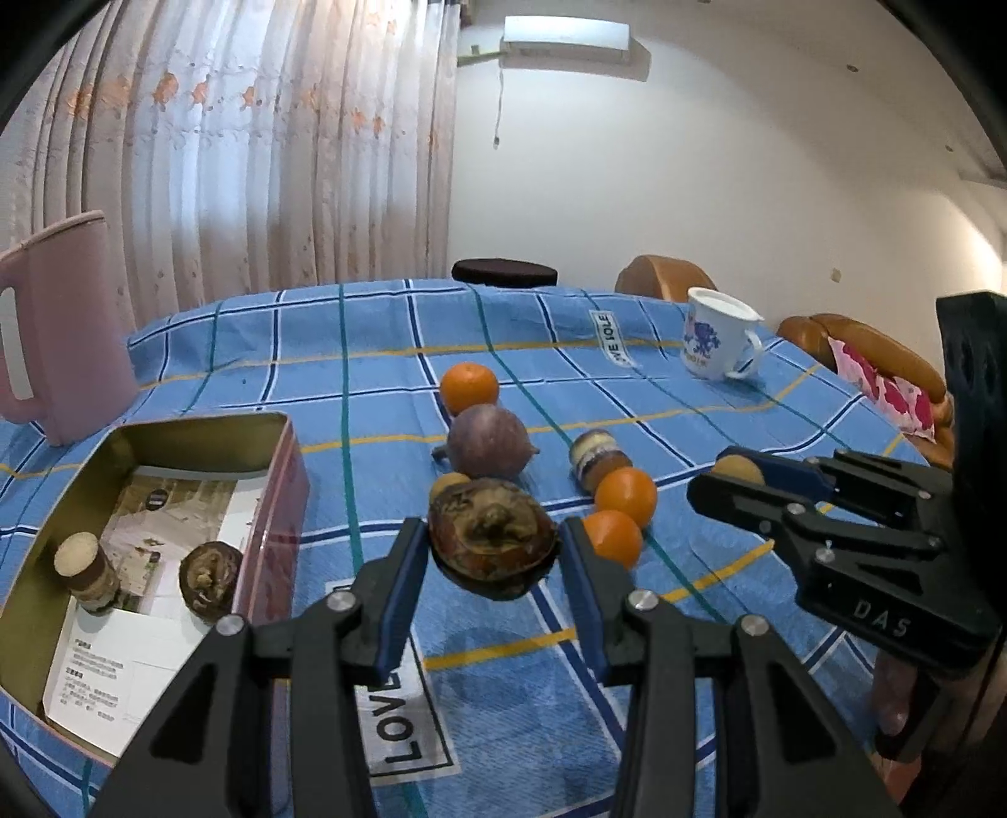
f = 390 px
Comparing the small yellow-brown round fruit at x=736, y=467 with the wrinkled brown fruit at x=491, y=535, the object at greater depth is the small yellow-brown round fruit.
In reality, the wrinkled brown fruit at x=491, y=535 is four centimetres wide.
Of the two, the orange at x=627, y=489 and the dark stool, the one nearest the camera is the orange.
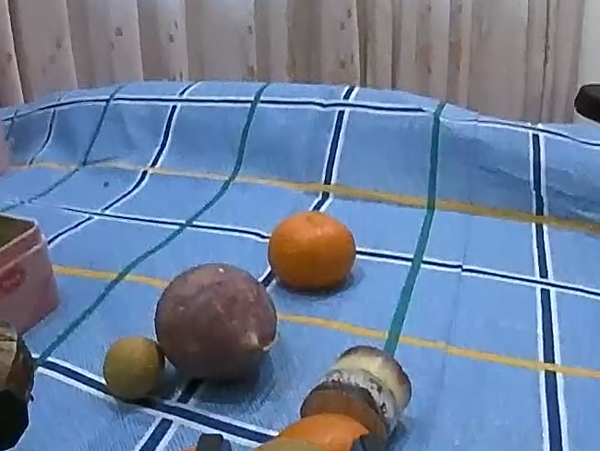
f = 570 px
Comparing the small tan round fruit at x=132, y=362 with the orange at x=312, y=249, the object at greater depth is the orange.
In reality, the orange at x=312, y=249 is five centimetres wide.
